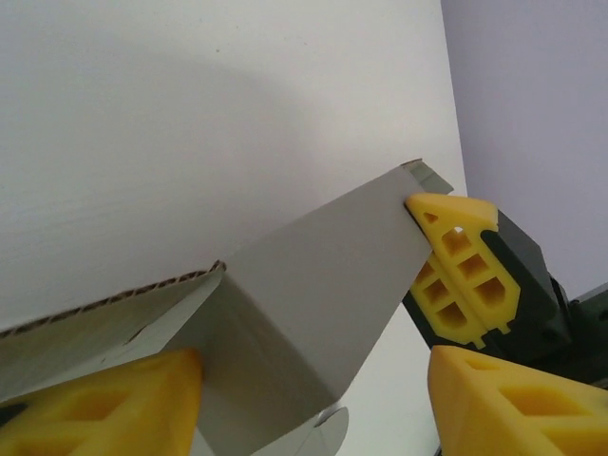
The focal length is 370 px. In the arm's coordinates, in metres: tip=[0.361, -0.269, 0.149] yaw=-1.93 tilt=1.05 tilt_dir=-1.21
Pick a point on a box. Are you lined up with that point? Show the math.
Box: pixel (286, 317)
Where the gripper would land, going straight down: (308, 366)
Gap right in the picture ≈ -0.011 m
Gap up in the picture ≈ 0.013 m
Picture right, in the arm's axes = (cos(yaw), sin(yaw)) = (cos(-1.93), sin(-1.93)) = (-0.352, -0.936)
Picture up, in the arm's axes = (-sin(yaw), cos(yaw)) = (0.936, -0.352)
Move = gap right * picture right + gap up * picture up = -0.011 * (-0.352, -0.936) + 0.013 * (0.936, -0.352) = (0.016, 0.006) m
Target = tip + move = (0.361, -0.269) + (0.016, 0.006) = (0.377, -0.263) m
Distance to move = sqrt(0.016^2 + 0.006^2) = 0.017 m
Lined up (within 0.02 m)? 0.017 < 0.02, so yes
